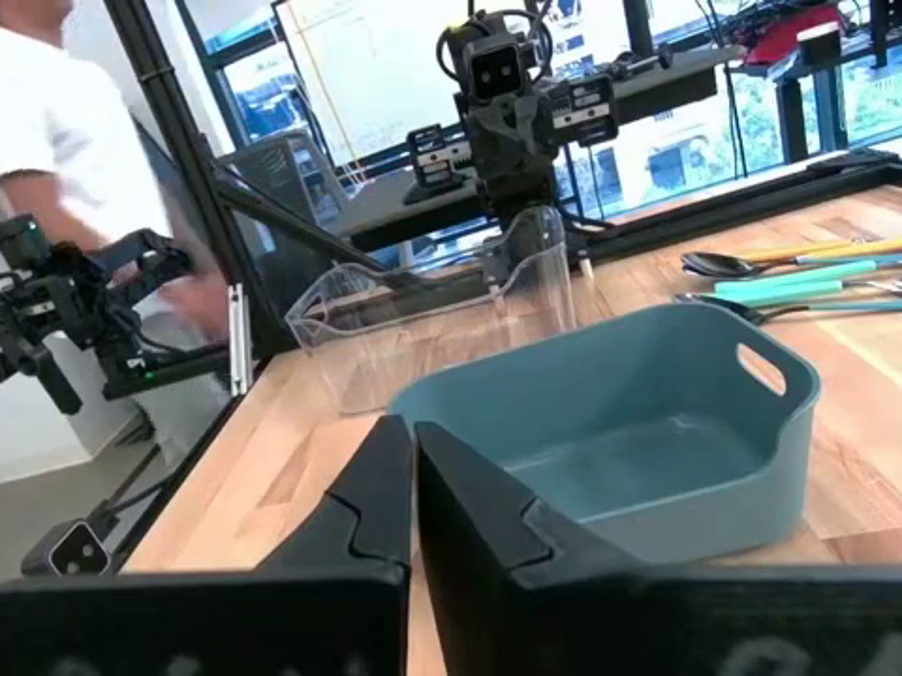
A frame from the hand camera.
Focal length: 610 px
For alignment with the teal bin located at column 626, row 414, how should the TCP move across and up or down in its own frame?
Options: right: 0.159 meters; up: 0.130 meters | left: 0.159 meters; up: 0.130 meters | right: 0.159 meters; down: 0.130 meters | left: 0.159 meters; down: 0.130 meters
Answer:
right: 0.159 meters; down: 0.130 meters
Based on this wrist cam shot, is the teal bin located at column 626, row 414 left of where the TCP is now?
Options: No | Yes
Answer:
No
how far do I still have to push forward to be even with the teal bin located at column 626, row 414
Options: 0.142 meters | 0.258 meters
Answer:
0.258 meters
